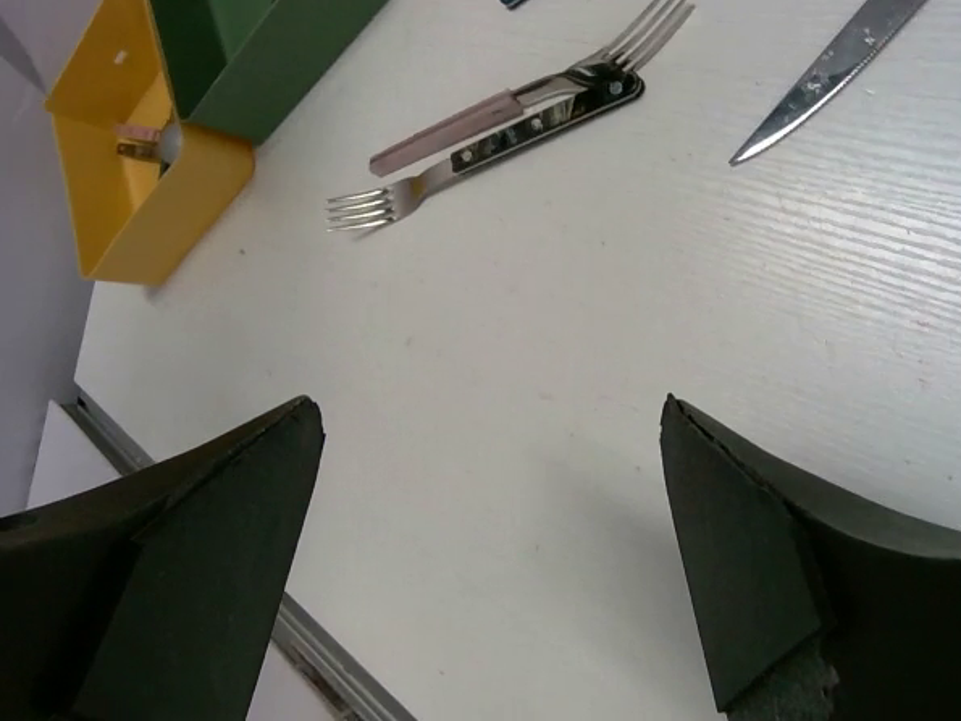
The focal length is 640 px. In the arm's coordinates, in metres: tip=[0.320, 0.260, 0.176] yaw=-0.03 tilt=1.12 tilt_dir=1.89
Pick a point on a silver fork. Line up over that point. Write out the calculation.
Silver fork: pixel (633, 49)
Spot straight below the gripper: (713, 417)
Offset right in the picture ≈ -0.032 m
Offset up in the picture ≈ 0.182 m
Picture right, in the arm's axes = (cos(yaw), sin(yaw)) = (cos(-0.03), sin(-0.03)) = (1.000, -0.030)
Picture up, in the arm's axes = (-sin(yaw), cos(yaw)) = (0.030, 1.000)
Move = offset right * picture right + offset up * picture up = -0.032 * (1.000, -0.030) + 0.182 * (0.030, 1.000) = (-0.027, 0.183) m
Goal = tip + move = (0.320, 0.260) + (-0.027, 0.183) = (0.293, 0.443) m
Length of the move = sqrt((-0.027)^2 + 0.183^2) = 0.185 m
Lined up before moving (within 0.02 m)? 0.185 >= 0.02, so no
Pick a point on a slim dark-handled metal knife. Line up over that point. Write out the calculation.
Slim dark-handled metal knife: pixel (837, 67)
Spot straight below the gripper: (713, 417)
Offset right in the picture ≈ 0.058 m
Offset up in the picture ≈ 0.145 m
Picture right, in the arm's axes = (cos(yaw), sin(yaw)) = (cos(-0.03), sin(-0.03)) = (1.000, -0.030)
Picture up, in the arm's axes = (-sin(yaw), cos(yaw)) = (0.030, 1.000)
Move = offset right * picture right + offset up * picture up = 0.058 * (1.000, -0.030) + 0.145 * (0.030, 1.000) = (0.062, 0.143) m
Goal = tip + move = (0.320, 0.260) + (0.062, 0.143) = (0.382, 0.403) m
Length of the move = sqrt(0.062^2 + 0.143^2) = 0.156 m
Lined up before moving (within 0.02 m)? 0.156 >= 0.02, so no
